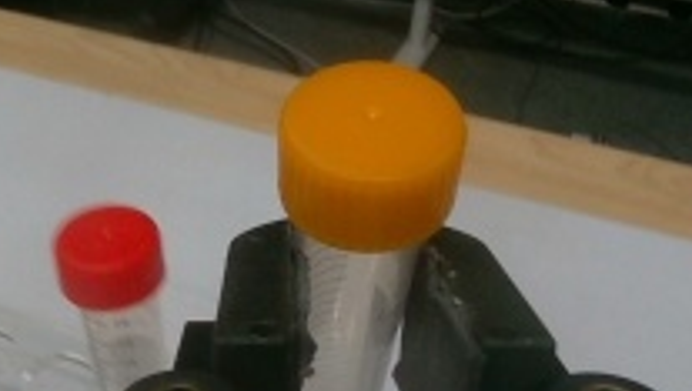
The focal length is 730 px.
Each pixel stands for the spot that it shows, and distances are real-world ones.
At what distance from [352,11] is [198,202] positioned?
1670mm

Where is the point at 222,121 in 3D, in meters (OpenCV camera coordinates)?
(-0.068, -0.040, 0.397)

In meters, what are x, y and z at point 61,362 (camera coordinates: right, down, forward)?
(-0.074, 0.044, 0.181)

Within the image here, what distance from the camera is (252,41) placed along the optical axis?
69.75 inches

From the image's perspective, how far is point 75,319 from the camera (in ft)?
0.915

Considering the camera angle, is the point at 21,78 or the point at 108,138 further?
the point at 21,78

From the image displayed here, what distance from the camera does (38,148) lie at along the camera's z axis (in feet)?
1.196

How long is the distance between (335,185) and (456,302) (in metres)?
0.024

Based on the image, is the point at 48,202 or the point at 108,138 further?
the point at 108,138

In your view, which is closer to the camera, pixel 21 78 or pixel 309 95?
pixel 309 95

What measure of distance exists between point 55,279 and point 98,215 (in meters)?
0.174

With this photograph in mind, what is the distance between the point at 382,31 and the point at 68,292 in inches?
70.46

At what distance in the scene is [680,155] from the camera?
155.6 cm

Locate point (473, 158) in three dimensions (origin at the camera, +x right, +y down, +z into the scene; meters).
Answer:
(0.071, -0.020, 0.426)

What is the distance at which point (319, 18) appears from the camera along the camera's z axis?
189.2 centimetres

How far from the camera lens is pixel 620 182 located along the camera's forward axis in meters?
0.421

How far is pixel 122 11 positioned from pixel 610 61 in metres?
1.161

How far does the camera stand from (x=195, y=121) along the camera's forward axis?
394mm

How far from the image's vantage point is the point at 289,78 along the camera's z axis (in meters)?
0.477

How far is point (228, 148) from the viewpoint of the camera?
379 mm

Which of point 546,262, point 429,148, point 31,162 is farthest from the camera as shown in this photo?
point 31,162

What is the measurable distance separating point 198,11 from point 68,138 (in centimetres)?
143.6

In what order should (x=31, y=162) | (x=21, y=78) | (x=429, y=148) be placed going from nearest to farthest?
(x=429, y=148) → (x=31, y=162) → (x=21, y=78)
